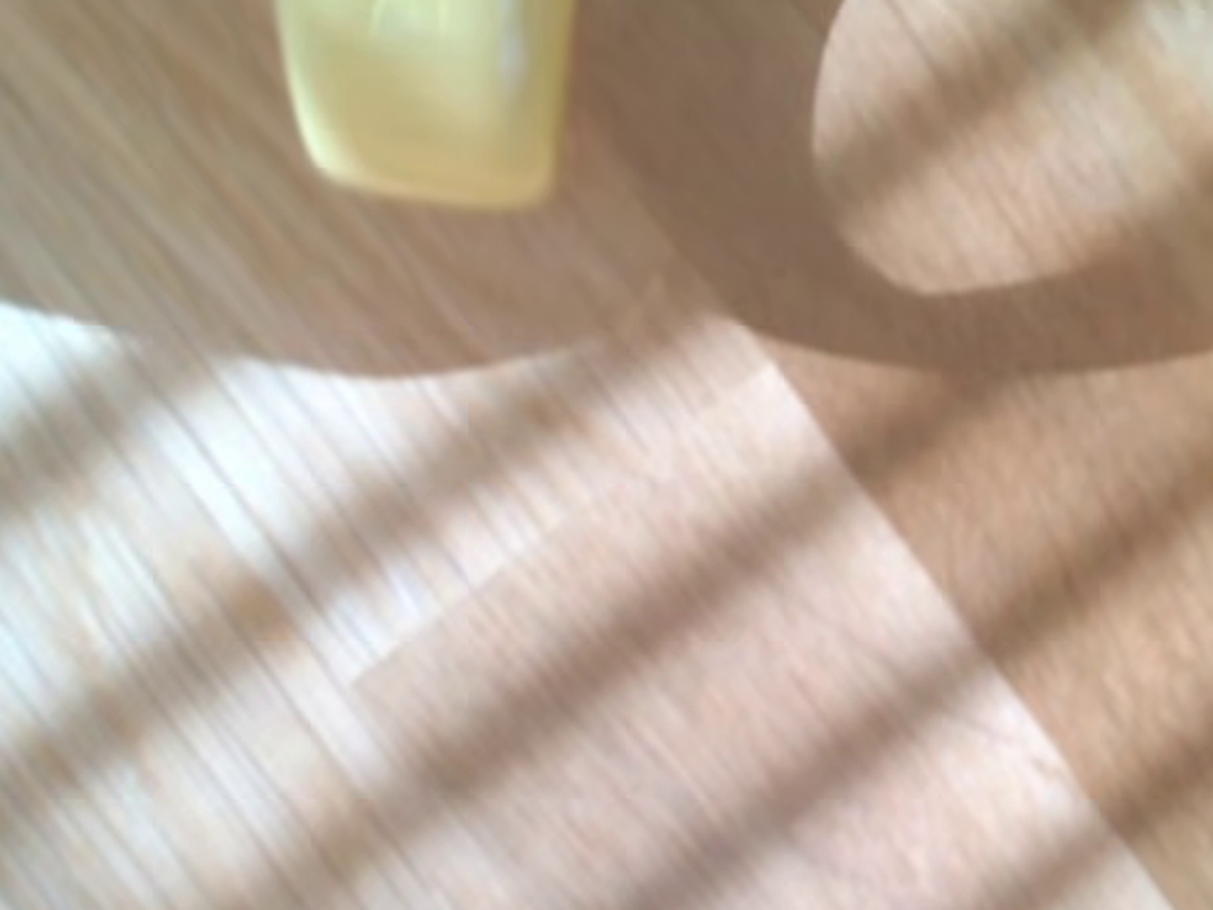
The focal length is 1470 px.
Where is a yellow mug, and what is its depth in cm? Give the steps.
Position in the image: (425, 25)
Opposite edges: (279, 30), (570, 30)
Size in the image = 570 − 279 = 291 px
Actual size ≈ 1.8 cm
Depth = focal length × actual size ÷ size in the image = 1470 × 1.8 ÷ 291 = 9.1 cm
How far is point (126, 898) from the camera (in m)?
0.141
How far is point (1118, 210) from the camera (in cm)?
15.3
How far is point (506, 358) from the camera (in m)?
0.143
